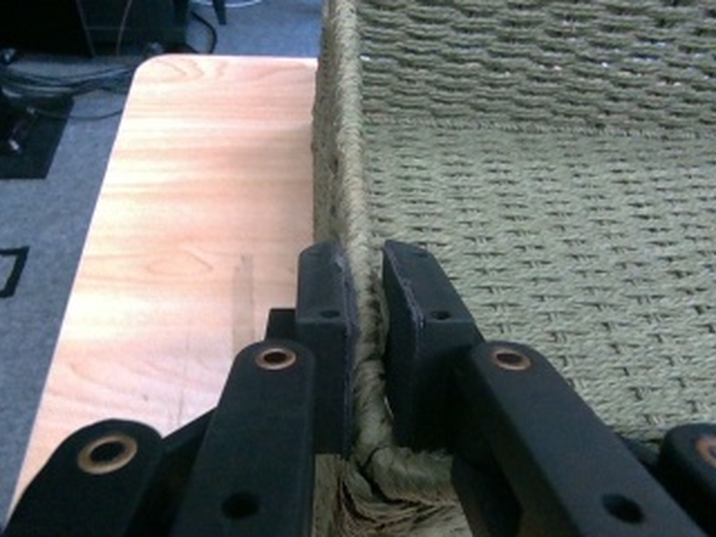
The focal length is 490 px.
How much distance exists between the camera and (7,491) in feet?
2.235

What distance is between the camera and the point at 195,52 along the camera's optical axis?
144.3cm

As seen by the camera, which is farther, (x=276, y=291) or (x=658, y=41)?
(x=658, y=41)

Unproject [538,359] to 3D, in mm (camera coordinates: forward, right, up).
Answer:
(75, 27, -14)

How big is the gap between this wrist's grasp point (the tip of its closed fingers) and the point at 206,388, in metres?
0.113

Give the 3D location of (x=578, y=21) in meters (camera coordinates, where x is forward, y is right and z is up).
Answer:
(0.271, 0.118, 0.134)

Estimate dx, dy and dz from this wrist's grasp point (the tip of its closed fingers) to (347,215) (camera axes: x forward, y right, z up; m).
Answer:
(0.013, -0.003, 0.021)

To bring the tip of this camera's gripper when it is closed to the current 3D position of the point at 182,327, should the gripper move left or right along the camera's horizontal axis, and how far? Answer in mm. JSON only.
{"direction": "left", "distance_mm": 79}

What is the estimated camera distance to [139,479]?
2.04 inches

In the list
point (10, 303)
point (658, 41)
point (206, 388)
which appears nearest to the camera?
point (206, 388)

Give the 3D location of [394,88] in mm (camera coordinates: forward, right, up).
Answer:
(281, 20, 103)

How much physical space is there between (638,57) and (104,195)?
0.308 meters

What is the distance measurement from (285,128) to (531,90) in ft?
0.487

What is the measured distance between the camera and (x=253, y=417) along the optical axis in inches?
2.39

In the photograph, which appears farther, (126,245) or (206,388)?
(126,245)

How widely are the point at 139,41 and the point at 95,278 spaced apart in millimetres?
1360

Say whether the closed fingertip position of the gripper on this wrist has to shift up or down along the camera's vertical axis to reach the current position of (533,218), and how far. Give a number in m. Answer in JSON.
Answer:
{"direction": "up", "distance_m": 0.034}

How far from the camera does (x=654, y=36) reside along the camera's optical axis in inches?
10.99

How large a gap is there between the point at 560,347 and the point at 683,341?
58mm

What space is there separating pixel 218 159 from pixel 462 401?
0.243 m

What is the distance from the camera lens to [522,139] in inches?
11.65

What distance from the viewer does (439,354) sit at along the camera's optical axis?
79 mm

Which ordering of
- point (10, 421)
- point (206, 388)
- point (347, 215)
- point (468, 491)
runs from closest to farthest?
point (468, 491), point (347, 215), point (206, 388), point (10, 421)

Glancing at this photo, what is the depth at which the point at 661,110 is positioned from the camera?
1.008 feet

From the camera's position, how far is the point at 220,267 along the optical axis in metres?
0.236

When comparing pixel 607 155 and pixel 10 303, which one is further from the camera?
pixel 10 303

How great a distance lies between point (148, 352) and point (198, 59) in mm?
237
